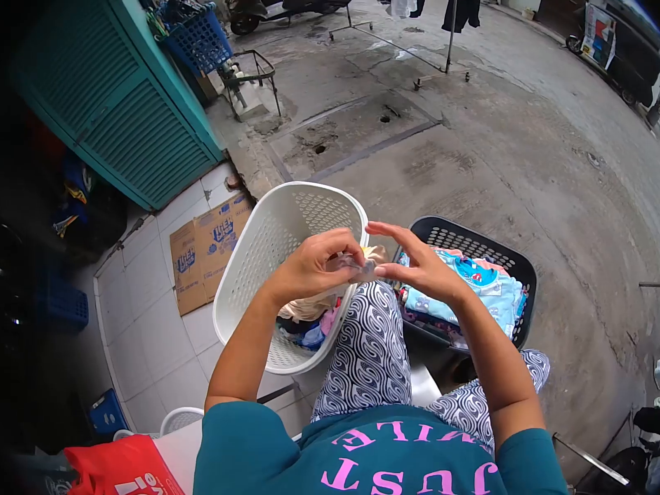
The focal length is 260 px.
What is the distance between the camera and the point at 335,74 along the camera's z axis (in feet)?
5.667

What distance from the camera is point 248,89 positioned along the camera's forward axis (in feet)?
4.864

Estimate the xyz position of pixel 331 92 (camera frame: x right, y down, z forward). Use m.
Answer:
(-0.003, -1.135, 1.617)

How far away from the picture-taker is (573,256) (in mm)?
908

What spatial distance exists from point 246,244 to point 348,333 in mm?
348

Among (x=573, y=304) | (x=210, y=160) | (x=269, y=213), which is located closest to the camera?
(x=269, y=213)

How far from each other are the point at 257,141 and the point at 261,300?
1374 mm

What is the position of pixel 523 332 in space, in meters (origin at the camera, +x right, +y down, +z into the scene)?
(0.518, 0.224, 0.506)

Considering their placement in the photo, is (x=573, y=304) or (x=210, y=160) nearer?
(x=573, y=304)

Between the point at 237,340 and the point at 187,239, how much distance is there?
1170 millimetres

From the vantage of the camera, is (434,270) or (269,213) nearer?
(434,270)

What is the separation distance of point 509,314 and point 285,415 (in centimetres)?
86.0

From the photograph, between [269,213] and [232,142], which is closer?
[269,213]

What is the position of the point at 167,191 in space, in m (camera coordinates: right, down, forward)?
(-0.966, -0.338, 1.263)

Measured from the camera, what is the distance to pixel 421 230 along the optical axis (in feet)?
2.361

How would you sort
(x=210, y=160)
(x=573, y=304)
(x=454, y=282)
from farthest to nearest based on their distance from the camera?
(x=210, y=160)
(x=573, y=304)
(x=454, y=282)

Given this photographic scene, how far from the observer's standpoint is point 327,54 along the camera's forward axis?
194.9cm

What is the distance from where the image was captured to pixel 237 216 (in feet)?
4.034

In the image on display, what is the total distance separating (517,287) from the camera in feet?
1.805

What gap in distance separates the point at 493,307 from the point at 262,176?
112.2 cm

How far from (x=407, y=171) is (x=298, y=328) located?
0.937 metres

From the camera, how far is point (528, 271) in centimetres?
57.1

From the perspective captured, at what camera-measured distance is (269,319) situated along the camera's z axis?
0.987ft
